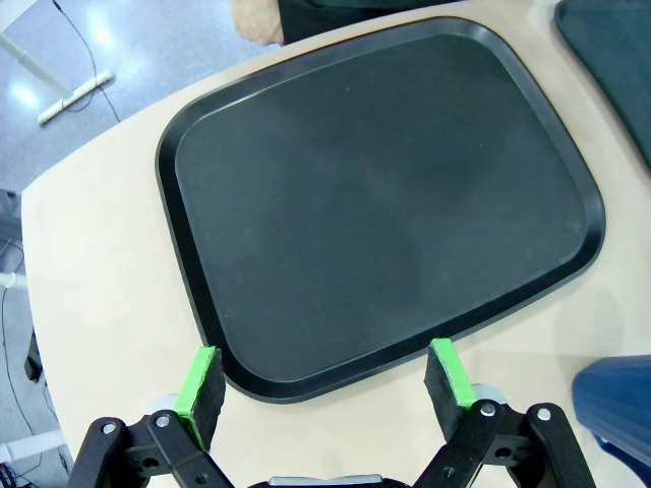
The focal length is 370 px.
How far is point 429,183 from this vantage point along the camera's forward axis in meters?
0.27

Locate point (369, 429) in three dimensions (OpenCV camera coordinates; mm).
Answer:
(33, 132, 250)

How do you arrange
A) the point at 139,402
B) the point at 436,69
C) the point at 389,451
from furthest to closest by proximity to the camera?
the point at 436,69
the point at 139,402
the point at 389,451

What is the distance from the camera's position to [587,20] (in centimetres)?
29.2

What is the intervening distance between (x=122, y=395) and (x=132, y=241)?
136mm

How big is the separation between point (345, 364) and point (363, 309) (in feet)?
0.14

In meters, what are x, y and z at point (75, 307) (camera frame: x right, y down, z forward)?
(-0.232, 0.053, 0.285)

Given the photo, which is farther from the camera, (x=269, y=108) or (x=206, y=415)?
(x=269, y=108)

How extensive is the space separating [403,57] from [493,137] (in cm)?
10.9

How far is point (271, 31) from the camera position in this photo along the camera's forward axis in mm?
425

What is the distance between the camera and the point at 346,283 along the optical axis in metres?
0.27

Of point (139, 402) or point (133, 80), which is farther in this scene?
point (133, 80)

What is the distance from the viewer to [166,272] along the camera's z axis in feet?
0.93

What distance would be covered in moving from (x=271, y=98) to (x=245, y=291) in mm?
167

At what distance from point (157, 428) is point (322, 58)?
0.31 metres

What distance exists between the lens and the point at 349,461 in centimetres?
24.6

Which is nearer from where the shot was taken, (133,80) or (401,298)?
(401,298)

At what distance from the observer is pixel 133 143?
30.9cm

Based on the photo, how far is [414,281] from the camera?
262 mm

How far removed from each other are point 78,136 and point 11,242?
592 millimetres

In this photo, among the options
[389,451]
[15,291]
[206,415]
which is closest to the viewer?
[206,415]

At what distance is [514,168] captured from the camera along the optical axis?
270 millimetres

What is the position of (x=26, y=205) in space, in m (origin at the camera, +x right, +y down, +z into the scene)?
(-0.333, -0.051, 0.313)
